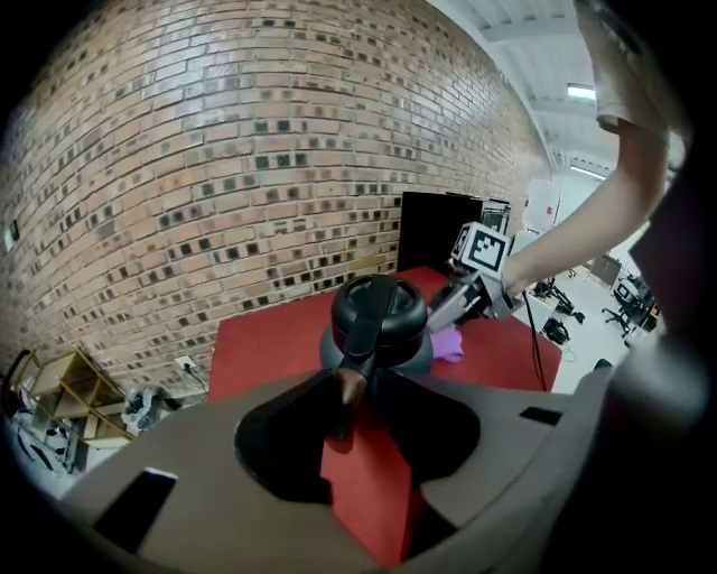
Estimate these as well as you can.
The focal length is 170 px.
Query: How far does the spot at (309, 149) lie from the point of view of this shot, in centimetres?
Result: 51.5 centimetres from the camera.
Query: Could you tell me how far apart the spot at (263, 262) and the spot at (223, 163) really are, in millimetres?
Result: Best guess: 396 millimetres.
